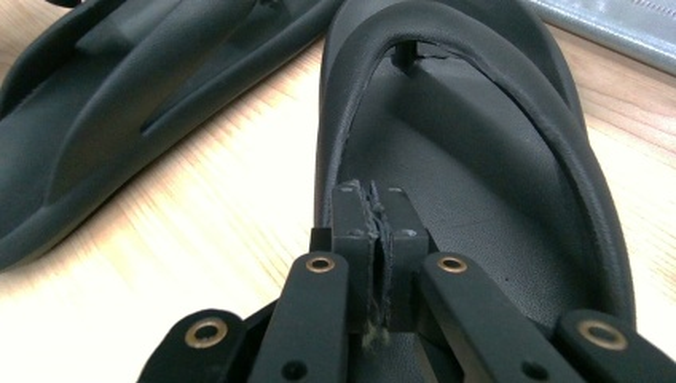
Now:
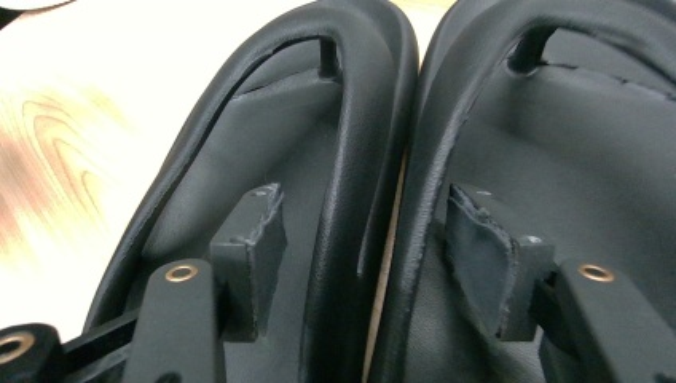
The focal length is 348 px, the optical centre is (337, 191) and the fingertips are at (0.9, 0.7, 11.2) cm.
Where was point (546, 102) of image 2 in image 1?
[426, 91]
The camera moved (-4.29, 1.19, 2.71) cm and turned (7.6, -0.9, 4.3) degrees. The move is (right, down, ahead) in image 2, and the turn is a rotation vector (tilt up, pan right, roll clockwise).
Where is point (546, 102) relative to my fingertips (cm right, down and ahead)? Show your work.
In image 1: (426, 91)
Lens distortion: small
Corrected for the turn = (426, 91) rotated by (-7.6, 0.9, -4.3) degrees = (423, 133)
Shift in x = 423 - 546 = -123 px
Pixels from centre = 423 - 337 = 86 px
Depth = (focal length × move right - pixels from centre × move ahead) / shift = (348 × (-4.29) - 86 × 2.71) / (-123) = (-1492.92 - 233.06) / (-123) = -1725.98 / (-123) = 14.0 cm
Right of the camera = (x - centre x) × depth / focal length = (546 - 337) × 14.0 / 348 = 8.4 cm
Down from the camera = (y - centre y) × depth / focal length = (102 - 191) × 14.0 / 348 = -3.6 cm
Offset = (right, down, depth) - fingertips = (8.4, -3.6, 14.0) - (0.9, 0.7, 11.2) = (7.5, -4.3, 2.8) cm
Between the fingers? no
